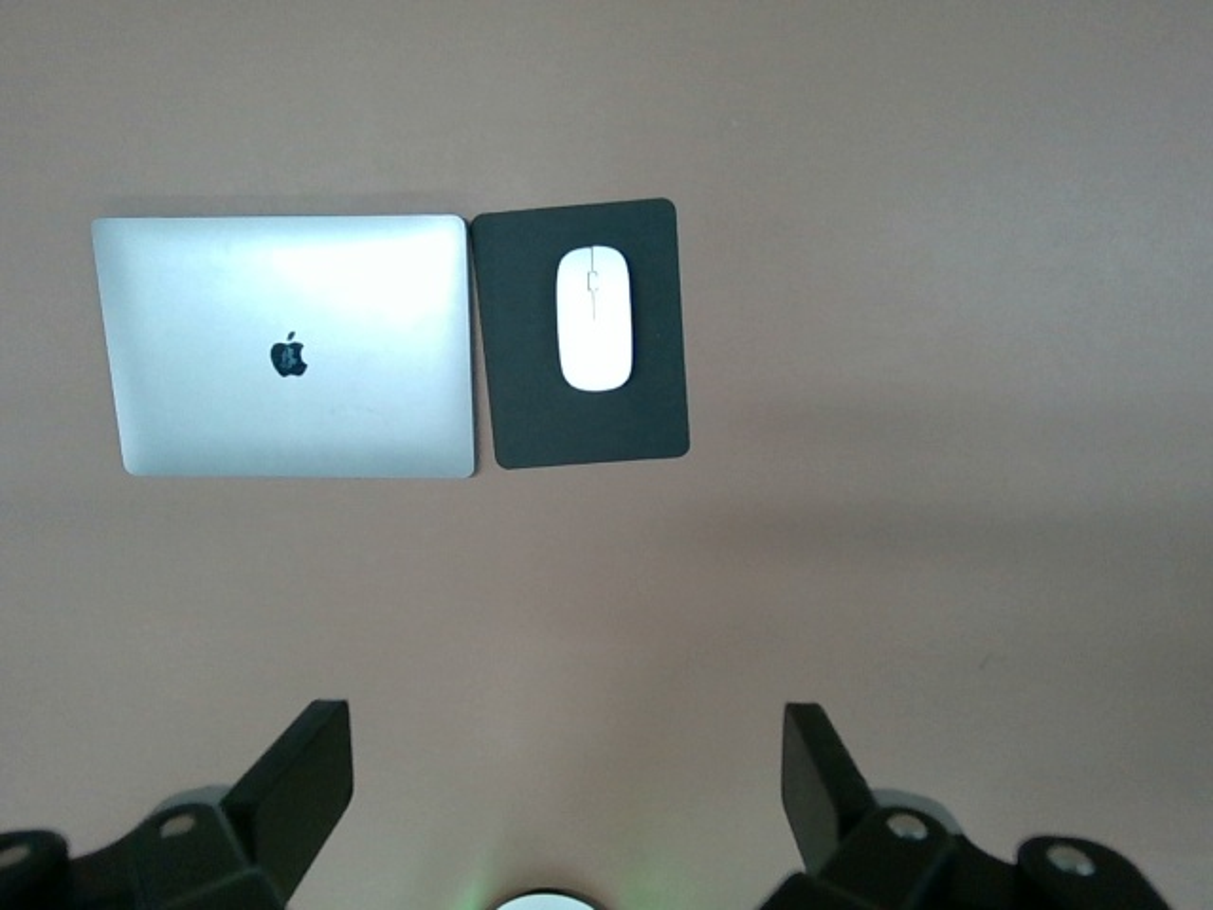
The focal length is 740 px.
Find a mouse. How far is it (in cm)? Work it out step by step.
Location: (592, 275)
Edges: (590, 247), (597, 391)
Apparent span = sqrt((597 - 590)^2 + (391 - 247)^2) = 144 px
True span ≈ 11.4 cm
Distance = focal length * true span / apparent span = 740 * 11.4 / 144 = 58.6 cm
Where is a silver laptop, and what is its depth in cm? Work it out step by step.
Location: (279, 345)
Edges: (108, 346), (470, 346)
Apparent span = 470 - 108 = 362 px
True span ≈ 30.3 cm
Distance = focal length * true span / apparent span = 740 * 30.3 / 362 = 61.9 cm
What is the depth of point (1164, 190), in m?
0.571
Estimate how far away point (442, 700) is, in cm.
66.4
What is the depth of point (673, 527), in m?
0.630
